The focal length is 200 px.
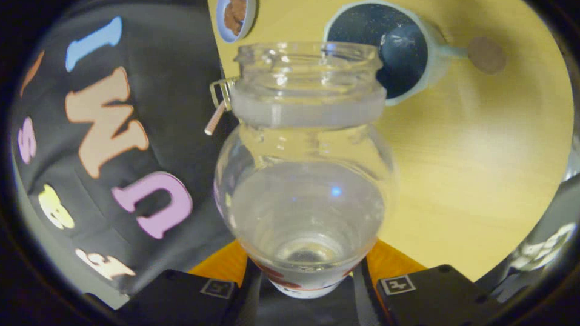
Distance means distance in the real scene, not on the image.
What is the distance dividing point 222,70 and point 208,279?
76.5 cm

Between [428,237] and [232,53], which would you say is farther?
[232,53]

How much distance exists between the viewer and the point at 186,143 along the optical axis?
676 mm

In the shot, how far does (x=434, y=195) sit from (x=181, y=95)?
2.578 feet

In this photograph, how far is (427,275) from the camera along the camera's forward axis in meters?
0.06

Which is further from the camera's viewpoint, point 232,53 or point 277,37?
point 232,53

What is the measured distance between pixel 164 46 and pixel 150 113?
29.5cm

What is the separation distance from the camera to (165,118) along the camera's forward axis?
1.978 feet

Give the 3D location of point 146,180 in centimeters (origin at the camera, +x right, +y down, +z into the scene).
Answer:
(-54.6, 8.2, 60.8)

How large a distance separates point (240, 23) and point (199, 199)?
2.384 feet

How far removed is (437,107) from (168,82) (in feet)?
2.54

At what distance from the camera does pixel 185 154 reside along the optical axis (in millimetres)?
684

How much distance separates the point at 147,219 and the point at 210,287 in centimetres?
81.7

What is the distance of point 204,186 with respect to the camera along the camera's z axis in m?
0.76

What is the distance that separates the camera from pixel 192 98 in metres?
0.63

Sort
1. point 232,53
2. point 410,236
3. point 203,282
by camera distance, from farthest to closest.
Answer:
point 232,53 > point 410,236 > point 203,282

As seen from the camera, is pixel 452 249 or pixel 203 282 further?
pixel 452 249

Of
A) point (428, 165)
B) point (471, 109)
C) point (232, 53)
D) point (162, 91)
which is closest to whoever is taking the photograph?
point (471, 109)

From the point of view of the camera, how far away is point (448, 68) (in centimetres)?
12.7

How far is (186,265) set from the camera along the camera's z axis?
29.91 inches

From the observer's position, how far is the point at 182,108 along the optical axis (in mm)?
628

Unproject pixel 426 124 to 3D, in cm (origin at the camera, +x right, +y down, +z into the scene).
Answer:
(15.4, -4.9, 18.3)

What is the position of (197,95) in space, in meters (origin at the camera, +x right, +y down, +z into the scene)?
(-0.349, -0.280, 0.639)
